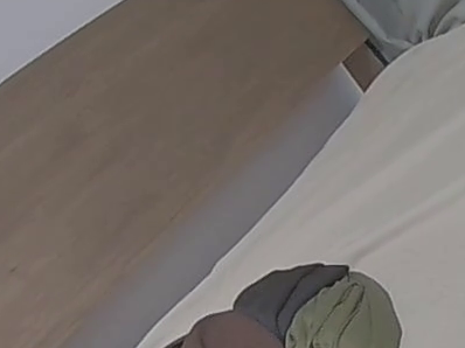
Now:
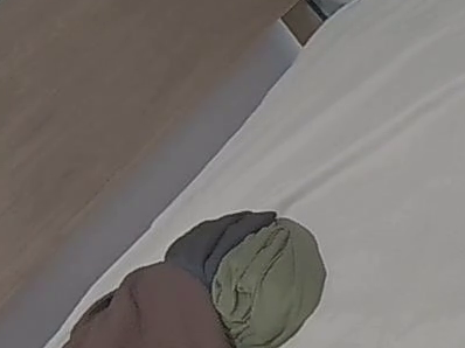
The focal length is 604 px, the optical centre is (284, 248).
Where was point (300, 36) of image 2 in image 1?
[361, 82]
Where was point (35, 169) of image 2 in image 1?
[100, 208]
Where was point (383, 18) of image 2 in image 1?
[448, 66]
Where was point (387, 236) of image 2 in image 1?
out of view
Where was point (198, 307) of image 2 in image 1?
out of view
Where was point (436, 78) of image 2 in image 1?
out of view
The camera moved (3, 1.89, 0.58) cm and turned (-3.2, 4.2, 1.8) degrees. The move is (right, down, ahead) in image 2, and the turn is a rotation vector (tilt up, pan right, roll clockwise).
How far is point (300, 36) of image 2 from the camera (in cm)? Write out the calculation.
Match in image 1: (361, 82)
Lens distortion: too large to triangulate
Estimated depth ≈ 141.3 cm
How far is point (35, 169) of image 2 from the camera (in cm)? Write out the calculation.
Match in image 1: (100, 208)
Lens distortion: too large to triangulate
Estimated depth ≈ 98.2 cm
